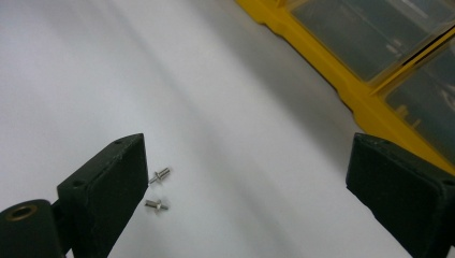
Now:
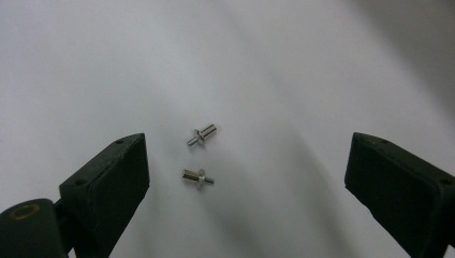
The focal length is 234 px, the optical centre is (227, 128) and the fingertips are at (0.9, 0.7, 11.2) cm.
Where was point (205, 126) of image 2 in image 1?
[161, 169]
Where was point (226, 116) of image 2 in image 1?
[178, 161]
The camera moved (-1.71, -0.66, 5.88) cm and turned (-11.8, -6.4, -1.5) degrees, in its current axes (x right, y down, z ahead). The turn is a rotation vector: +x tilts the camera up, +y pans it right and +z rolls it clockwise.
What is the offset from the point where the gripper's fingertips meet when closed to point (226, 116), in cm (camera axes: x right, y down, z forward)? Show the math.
Match in image 1: (178, 161)
Lens distortion: small
Corrected for the turn = (178, 161) rotated by (11.8, 6.4, 1.5) degrees = (205, 111)
Parallax in x = 205 − 226 = -21 px
Pixels from centre = 205 − 227 = -22 px
Depth = (focal length × move right − pixels from centre × move ahead) ÷ parallax = (234 × (-1.71) − (-22) × 5.88) ÷ (-21) = (-400.14 − (-129.36)) ÷ (-21) = -270.78 ÷ (-21) = 12.9 cm
Right of the camera = (x − centre x) × depth ÷ focal length = (226 − 227) × 12.9 ÷ 234 = -0.1 cm
Down from the camera = (y − centre y) × depth ÷ focal length = (116 − 128) × 12.9 ÷ 234 = -0.7 cm
From the fingertips = (right, down, depth) − fingertips = (-0.1, -0.7, 12.9) − (0.9, 0.7, 11.2) = (-1.0, -1.4, 1.7) cm
Would the fingertips close on that exact spot? no
